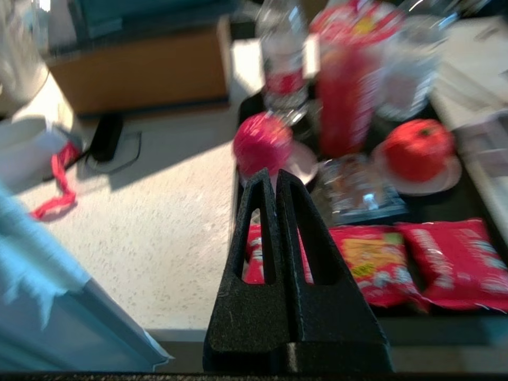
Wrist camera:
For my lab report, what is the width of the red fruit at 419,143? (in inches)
About 3.2 inches.
